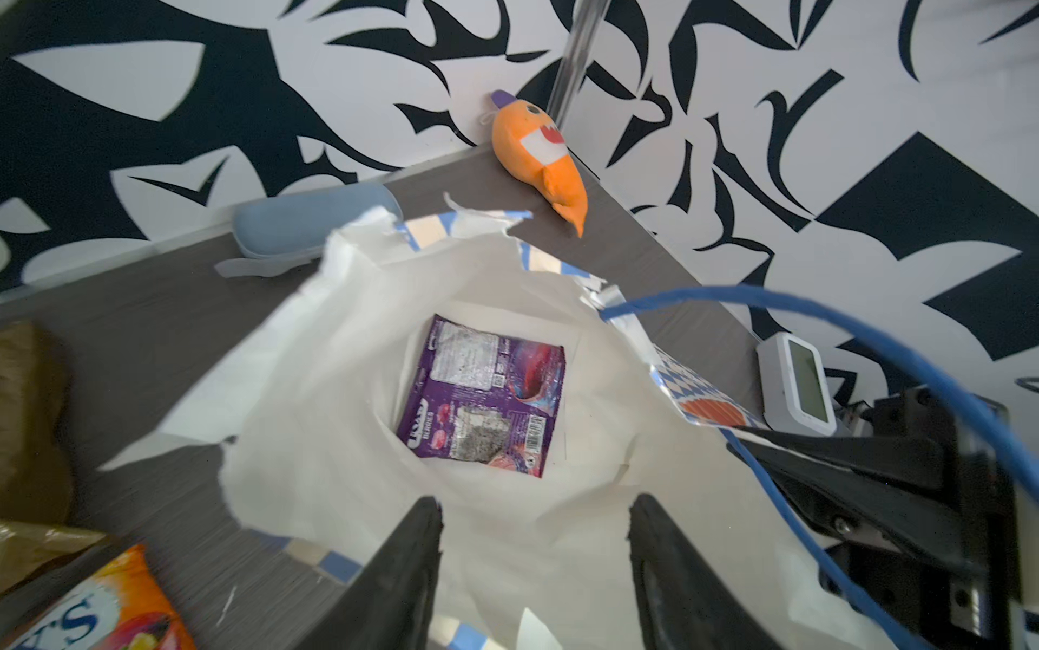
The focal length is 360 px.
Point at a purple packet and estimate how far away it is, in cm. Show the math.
Location: (481, 404)
Edges: (413, 382), (555, 418)
Size in the image = sqrt((555 - 413)^2 + (418 - 382)^2) = 146 px
Physical size: about 14.4 cm
Distance = focal length * physical size / size in the image = 360 * 14.4 / 146 = 35.5 cm
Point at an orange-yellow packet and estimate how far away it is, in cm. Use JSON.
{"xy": [117, 612], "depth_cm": 24.5}
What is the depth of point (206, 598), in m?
0.277
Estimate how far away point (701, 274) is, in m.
0.683
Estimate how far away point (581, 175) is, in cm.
71.9
